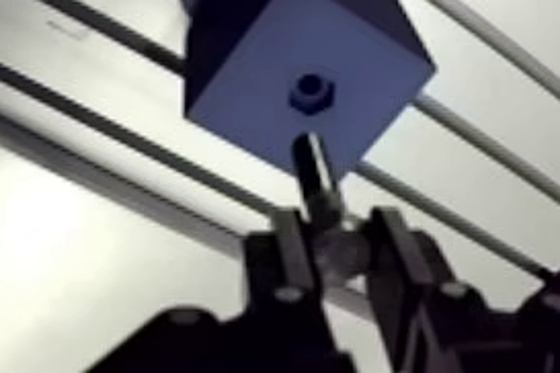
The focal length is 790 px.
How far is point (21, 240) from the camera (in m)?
0.430
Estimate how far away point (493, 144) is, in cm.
41.8
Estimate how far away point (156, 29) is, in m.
0.371
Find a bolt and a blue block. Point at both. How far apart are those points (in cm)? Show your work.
Bolt: pixel (310, 175), depth ~ 19.3 cm
Blue block: pixel (275, 15), depth ~ 29.1 cm
Gap across the image ~ 5.8 cm
Depth gap = 29.1 - 19.3 = 9.8 cm
Distance = sqrt(gap across the image**2 + depth gap**2) = sqrt(5.8**2 + 9.8**2) = 11.4 cm
